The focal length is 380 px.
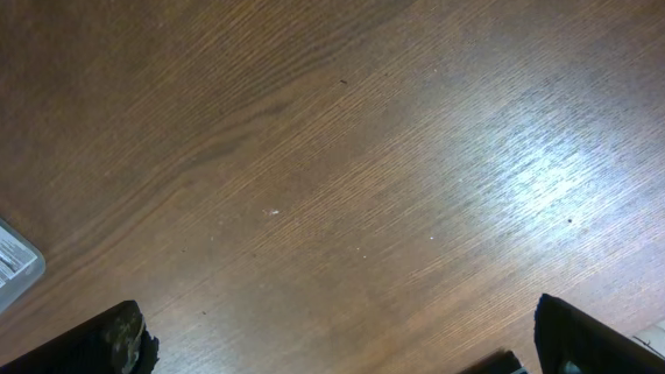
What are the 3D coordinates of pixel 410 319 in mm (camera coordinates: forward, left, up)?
(354, -73, -124)

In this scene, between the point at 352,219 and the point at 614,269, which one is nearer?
the point at 352,219

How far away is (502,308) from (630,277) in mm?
117

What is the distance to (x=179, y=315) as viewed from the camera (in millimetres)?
342

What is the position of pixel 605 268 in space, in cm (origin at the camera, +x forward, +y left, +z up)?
(34.2, -24.5, -7.3)

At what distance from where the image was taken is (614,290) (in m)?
0.351

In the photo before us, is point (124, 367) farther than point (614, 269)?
No

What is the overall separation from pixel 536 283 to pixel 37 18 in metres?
0.445

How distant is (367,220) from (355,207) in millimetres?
16

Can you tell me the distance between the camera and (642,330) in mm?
369

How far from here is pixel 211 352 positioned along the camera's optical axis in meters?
0.359

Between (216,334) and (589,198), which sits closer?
(589,198)

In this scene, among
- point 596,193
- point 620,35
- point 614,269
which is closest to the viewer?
point 620,35

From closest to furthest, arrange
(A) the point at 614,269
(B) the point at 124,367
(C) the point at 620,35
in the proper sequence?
1. (B) the point at 124,367
2. (C) the point at 620,35
3. (A) the point at 614,269

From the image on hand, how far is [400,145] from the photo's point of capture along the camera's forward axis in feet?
0.960

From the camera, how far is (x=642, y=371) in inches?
2.42

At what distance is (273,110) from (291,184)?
0.060m

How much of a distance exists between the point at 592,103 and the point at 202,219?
0.317 metres

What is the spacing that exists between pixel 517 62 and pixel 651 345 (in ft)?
1.038

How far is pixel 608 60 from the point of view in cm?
27.6

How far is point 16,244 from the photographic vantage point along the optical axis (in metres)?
0.294

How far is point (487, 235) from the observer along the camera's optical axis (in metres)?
0.325

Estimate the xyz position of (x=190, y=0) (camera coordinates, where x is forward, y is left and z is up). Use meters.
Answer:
(0.249, 0.096, 0.125)
